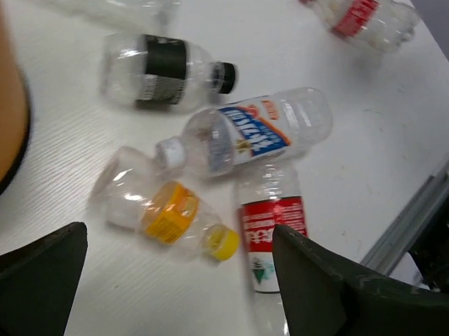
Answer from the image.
I'm wondering whether the white cap at <171, 157> is less wide than 0.04m. Yes or no?
yes
I'd like the distance from the camera to the white cap at <171, 157>.
0.31m
